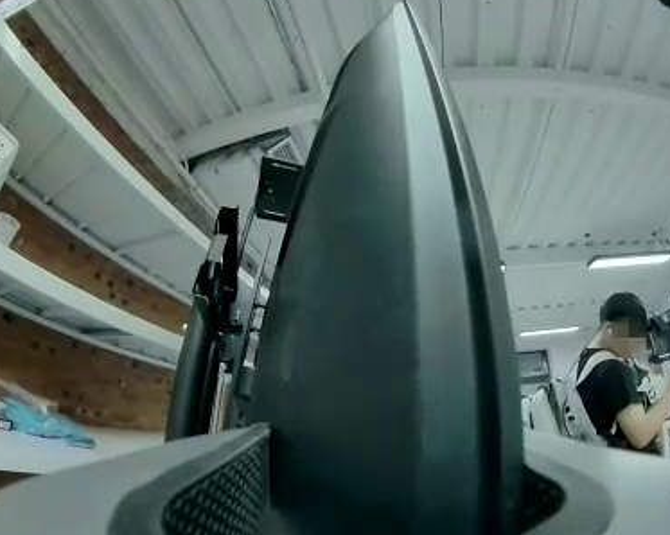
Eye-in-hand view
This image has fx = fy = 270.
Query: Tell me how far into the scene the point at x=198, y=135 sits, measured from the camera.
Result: 1.633 m.
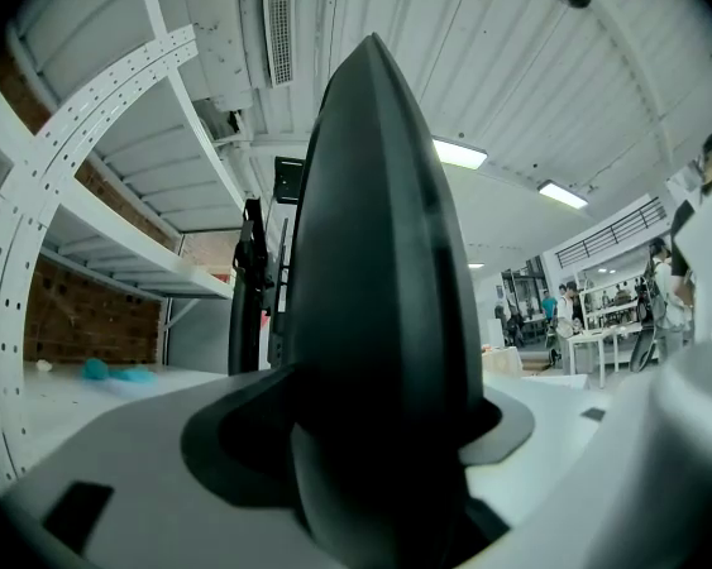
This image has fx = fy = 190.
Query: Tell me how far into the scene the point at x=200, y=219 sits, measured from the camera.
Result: 0.903 m.
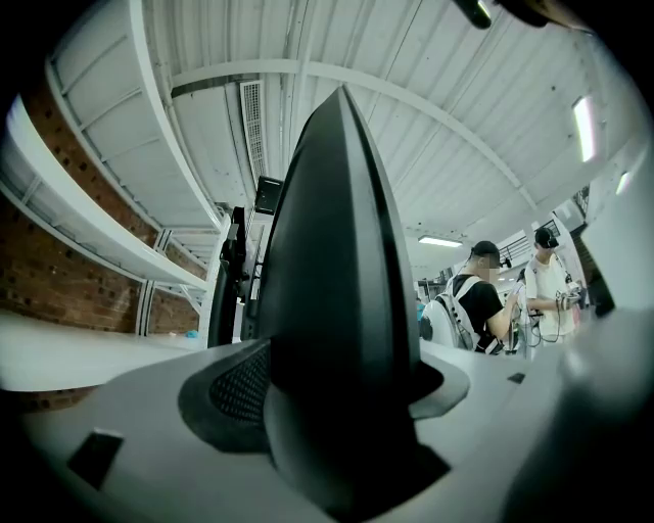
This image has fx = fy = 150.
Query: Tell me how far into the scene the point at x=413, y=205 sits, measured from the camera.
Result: 2.245 m.
